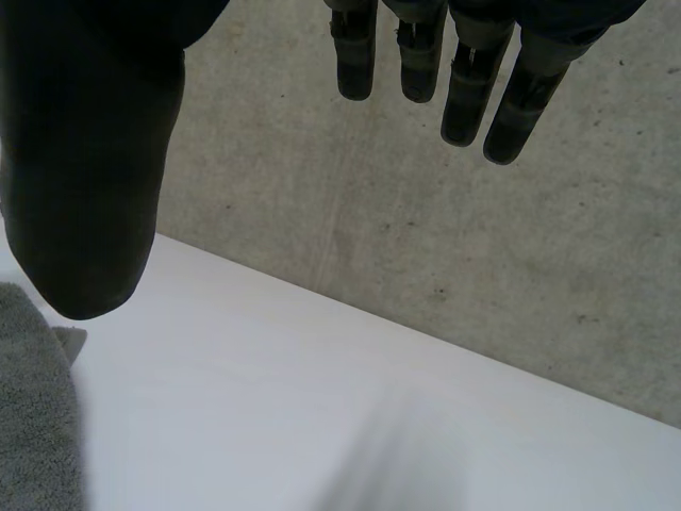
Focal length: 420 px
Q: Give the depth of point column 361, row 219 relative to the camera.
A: 704mm
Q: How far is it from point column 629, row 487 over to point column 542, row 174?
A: 390mm
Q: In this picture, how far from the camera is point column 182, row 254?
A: 785mm
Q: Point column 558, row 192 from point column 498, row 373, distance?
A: 273mm
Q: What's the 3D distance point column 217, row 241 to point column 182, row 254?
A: 72mm
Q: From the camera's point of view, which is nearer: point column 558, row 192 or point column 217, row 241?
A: point column 558, row 192
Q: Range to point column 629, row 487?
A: 444mm
